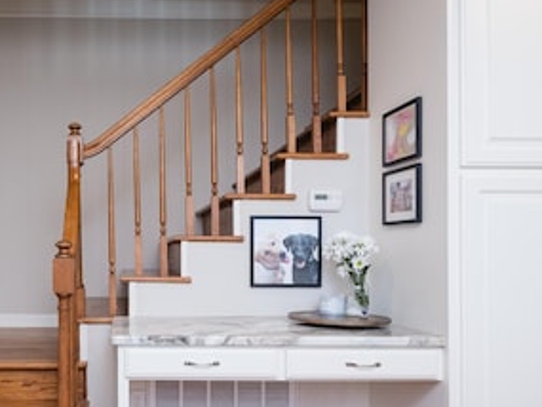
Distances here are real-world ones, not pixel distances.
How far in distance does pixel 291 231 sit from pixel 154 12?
1.99m

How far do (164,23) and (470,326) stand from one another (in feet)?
9.04

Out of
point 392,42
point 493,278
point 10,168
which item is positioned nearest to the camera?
point 493,278

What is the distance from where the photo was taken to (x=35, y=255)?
3745 mm

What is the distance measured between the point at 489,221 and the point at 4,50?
10.2 feet

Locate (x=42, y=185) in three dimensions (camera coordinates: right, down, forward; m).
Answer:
(-1.52, -0.13, 3.78)

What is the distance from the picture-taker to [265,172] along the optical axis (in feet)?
9.47

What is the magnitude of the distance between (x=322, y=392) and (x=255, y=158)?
1665 millimetres

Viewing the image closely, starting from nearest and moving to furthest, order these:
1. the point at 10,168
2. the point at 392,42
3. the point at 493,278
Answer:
the point at 493,278
the point at 392,42
the point at 10,168

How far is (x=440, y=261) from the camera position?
2.37m

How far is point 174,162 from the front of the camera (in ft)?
13.0

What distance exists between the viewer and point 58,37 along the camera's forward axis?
386 cm

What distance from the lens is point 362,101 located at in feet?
10.1

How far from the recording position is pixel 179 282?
275 centimetres

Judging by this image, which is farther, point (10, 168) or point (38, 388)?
point (10, 168)

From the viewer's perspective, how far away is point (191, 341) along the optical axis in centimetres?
218

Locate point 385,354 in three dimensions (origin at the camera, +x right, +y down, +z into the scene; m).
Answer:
(0.41, 0.57, 2.33)

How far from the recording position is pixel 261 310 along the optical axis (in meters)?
2.85

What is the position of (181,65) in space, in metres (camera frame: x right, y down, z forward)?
(-0.61, -0.92, 4.00)

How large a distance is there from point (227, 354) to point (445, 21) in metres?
1.45

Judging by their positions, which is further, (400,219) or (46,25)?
(46,25)

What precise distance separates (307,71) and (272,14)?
1.15 m

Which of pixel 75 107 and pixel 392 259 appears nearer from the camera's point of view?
pixel 392 259
